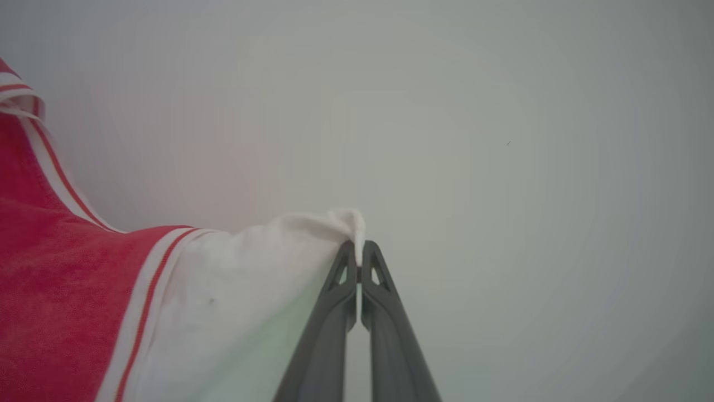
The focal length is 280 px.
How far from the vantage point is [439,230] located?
0.709ft

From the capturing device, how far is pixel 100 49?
20.6 centimetres

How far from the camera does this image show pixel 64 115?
0.696 feet

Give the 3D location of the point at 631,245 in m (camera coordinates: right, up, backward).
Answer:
(0.212, -0.034, -0.207)

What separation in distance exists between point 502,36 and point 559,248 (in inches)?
6.45

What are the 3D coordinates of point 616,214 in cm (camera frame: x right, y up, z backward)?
(19.8, -1.0, -20.6)

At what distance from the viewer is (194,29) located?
20.2cm

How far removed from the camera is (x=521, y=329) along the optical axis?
22.4cm

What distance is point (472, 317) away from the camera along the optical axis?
0.225m

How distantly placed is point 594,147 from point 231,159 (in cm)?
27.6

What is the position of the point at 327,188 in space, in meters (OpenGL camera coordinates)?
(-0.022, 0.009, -0.214)

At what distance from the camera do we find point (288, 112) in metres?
0.208

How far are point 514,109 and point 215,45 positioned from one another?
0.227 meters

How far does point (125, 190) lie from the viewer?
0.219 metres

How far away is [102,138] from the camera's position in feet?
0.705

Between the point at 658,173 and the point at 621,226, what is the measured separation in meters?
0.051

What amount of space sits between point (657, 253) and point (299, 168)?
28.6cm

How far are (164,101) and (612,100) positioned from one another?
33.7cm
